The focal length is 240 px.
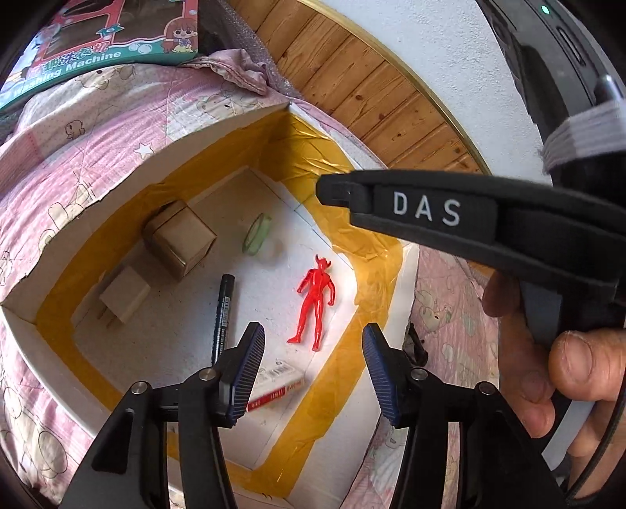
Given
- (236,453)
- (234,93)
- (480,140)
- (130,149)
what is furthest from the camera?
(480,140)

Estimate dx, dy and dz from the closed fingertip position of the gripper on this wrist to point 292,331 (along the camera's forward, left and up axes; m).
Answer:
(0.132, 0.023, -0.039)

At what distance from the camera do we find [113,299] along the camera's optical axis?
147 millimetres

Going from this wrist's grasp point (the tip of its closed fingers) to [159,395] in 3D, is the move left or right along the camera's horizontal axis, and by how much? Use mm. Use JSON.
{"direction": "left", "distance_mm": 56}

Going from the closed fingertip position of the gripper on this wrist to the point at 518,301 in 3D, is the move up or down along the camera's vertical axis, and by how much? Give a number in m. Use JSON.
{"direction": "up", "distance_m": 0.021}

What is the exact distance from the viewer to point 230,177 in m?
0.276

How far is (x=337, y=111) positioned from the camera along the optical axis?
0.464m

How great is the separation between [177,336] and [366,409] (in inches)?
6.80

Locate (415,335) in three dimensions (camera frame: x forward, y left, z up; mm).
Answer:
(360, -169, -115)

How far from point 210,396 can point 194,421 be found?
1.4 centimetres

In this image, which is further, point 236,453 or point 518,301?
point 236,453

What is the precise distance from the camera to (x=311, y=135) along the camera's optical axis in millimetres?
235

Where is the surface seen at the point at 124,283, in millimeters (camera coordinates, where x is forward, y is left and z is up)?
(158, 160, -15)

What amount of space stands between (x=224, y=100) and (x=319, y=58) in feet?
0.752

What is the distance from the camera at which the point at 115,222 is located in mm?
124

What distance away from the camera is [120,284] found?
0.155 metres

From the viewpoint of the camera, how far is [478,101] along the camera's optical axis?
0.329 m

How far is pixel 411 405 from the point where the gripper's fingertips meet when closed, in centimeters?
7.4

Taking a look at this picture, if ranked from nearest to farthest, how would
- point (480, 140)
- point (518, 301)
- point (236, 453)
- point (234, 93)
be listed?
1. point (518, 301)
2. point (236, 453)
3. point (234, 93)
4. point (480, 140)

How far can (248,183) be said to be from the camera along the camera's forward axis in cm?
29.6

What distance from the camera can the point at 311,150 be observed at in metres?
0.250

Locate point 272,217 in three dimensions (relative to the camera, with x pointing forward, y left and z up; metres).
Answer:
(0.302, 0.052, 0.061)

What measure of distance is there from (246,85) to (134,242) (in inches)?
14.22

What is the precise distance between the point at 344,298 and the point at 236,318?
146mm

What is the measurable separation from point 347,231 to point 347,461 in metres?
0.260

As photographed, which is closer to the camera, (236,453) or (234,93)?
(236,453)

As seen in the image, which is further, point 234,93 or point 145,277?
point 234,93
